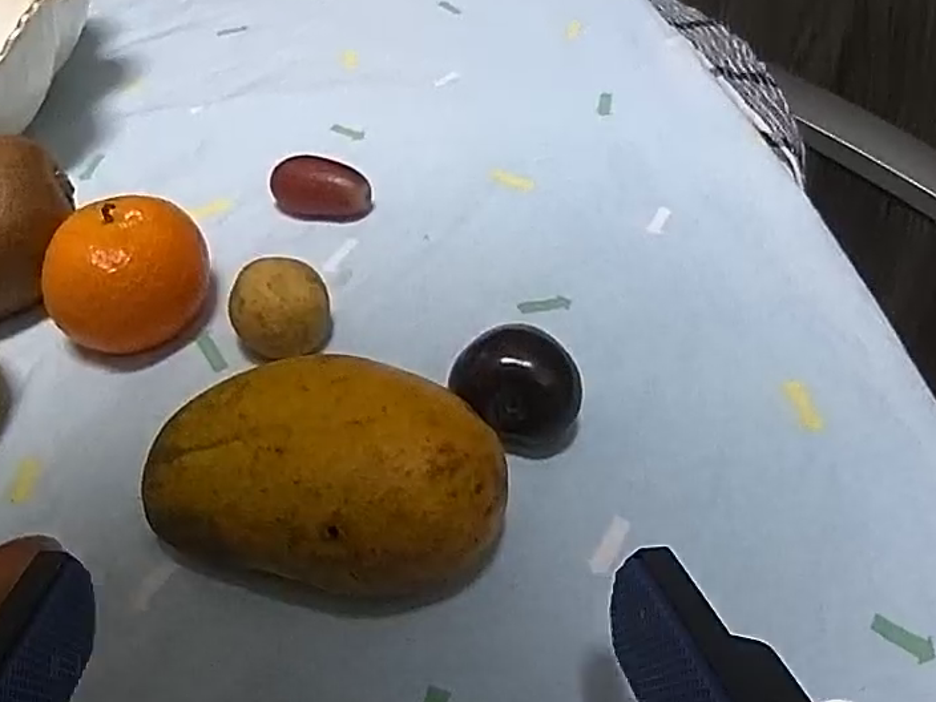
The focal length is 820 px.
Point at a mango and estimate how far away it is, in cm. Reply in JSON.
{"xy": [325, 476], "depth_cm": 14.6}
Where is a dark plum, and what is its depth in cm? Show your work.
Pixel: (515, 383)
Endpoints: (476, 337), (569, 432)
Size in the image = √((569 - 476)² + (432 - 337)²) = 133 px
True size ≈ 2.9 cm
Depth = focal length · true size / size in the image = 820 · 2.9 / 133 = 17.9 cm
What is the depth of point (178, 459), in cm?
16.4
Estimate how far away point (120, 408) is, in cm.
21.0
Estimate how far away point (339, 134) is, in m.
0.292
